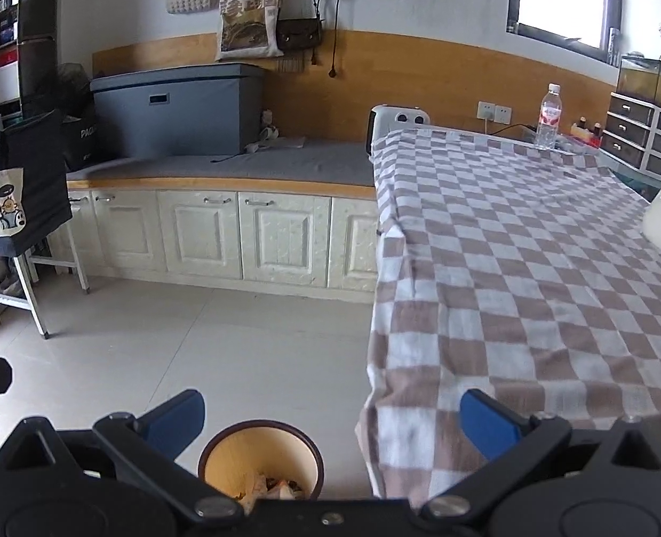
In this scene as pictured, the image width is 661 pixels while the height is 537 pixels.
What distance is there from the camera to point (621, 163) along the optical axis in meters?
1.266

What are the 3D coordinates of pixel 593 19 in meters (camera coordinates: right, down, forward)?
(1.339, -1.323, 1.418)

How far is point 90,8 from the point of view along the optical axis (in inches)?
59.85

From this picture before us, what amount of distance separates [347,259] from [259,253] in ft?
1.124

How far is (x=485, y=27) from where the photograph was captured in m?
1.490

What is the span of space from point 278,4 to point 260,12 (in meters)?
0.087

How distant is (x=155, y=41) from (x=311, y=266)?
4.677ft

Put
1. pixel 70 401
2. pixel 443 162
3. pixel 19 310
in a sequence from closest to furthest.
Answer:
pixel 443 162 < pixel 70 401 < pixel 19 310

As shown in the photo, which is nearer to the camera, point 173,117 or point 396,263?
point 396,263

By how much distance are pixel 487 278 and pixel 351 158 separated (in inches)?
49.98

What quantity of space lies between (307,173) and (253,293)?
0.558 m

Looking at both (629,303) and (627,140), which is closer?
(629,303)

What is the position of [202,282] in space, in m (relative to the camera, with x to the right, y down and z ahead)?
(-0.544, 0.057, 1.641)

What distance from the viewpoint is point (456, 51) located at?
1.565 m

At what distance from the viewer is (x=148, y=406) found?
108.1 centimetres

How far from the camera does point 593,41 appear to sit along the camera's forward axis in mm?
1475

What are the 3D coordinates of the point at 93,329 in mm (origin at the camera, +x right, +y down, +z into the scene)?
(-948, 229, 1373)

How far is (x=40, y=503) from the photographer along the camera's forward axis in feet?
0.144

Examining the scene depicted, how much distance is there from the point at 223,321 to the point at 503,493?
148.3cm

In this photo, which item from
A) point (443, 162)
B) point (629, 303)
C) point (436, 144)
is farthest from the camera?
point (436, 144)

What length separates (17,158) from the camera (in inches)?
39.86

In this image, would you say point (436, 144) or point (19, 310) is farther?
point (19, 310)

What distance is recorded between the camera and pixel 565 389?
23.4 centimetres
